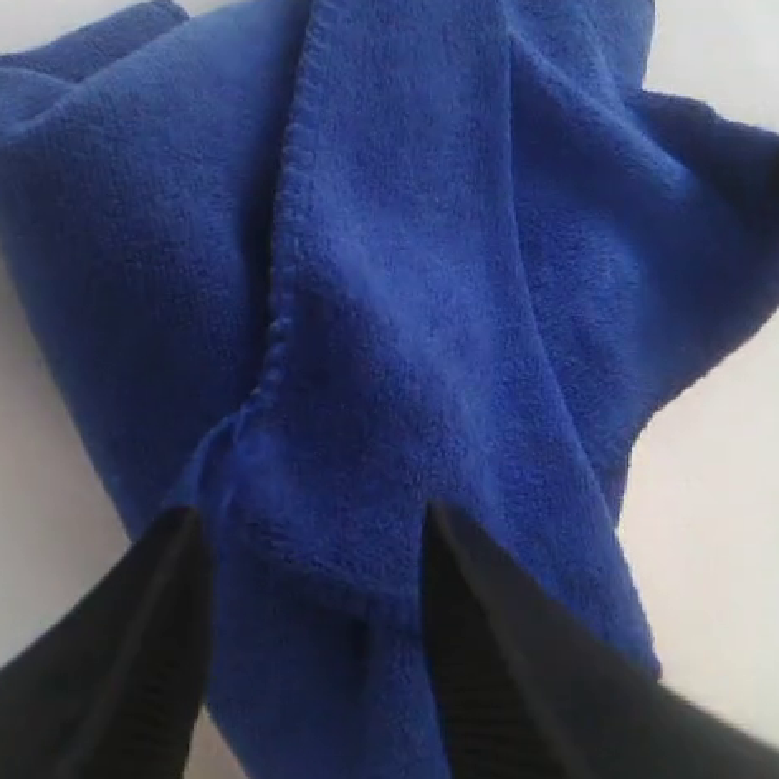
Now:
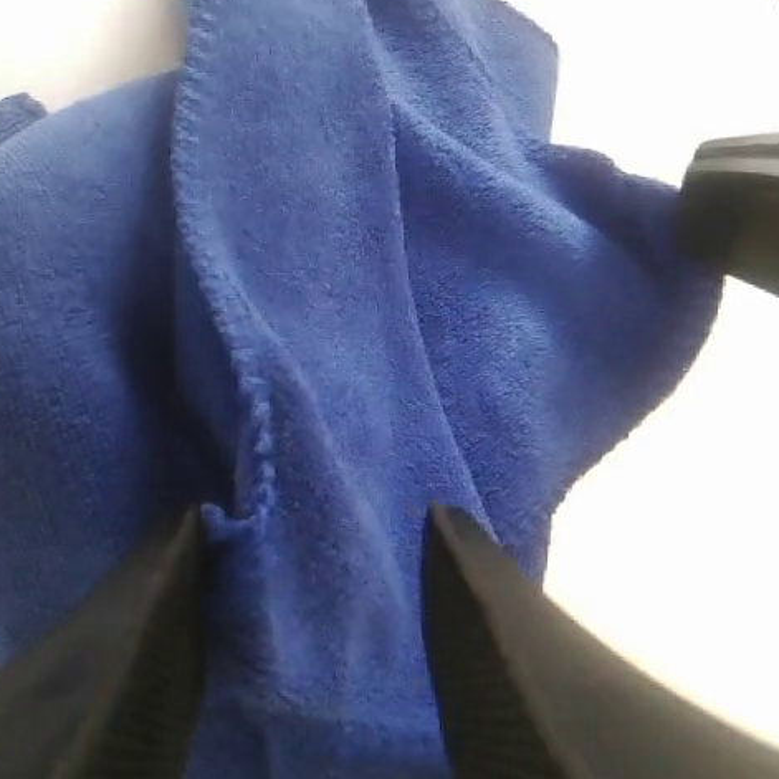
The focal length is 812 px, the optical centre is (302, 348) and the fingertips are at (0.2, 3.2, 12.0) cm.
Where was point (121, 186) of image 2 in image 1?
[260, 86]
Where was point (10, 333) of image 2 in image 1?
[167, 206]
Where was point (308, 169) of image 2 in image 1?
[429, 84]
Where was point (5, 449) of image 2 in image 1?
[158, 312]
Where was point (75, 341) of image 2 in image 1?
[217, 223]
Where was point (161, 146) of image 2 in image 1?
[296, 51]
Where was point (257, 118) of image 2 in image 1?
[386, 30]
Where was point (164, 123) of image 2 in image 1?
[300, 29]
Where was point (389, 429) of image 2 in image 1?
[488, 342]
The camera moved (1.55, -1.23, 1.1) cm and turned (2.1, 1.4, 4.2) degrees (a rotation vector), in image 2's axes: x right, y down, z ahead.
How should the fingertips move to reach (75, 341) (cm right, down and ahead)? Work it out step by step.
Match in image 1: (217, 223)
Lens distortion: small
With the camera's turn undone = (217, 223) rotated by (-2.1, -1.4, -4.2) degrees = (190, 260)
Parallax in x = 190 - 75 = 115 px
Pixels from centre = 190 - 302 = -112 px
Depth = (focal length · move right - pixels from centre · move ahead) / parallax = (812 · 1.55 - (-112) · 1.1) / 115 = (1258.6 - (-123.2)) / 115 = 1381.8 / 115 = 12.0 cm
Right of the camera = (x - centre x) · depth / focal length = (75 - 302) · 12.0 / 812 = -3.4 cm
Down from the camera = (y - centre y) · depth / focal length = (341 - 348) · 12.0 / 812 = -0.1 cm
Offset = (right, down, depth) - fingertips = (-3.4, -0.1, 12.0) - (0.2, 3.2, 12.0) = (-3.6, -3.3, 0.0) cm
Would closing now pinch that exact spot? no
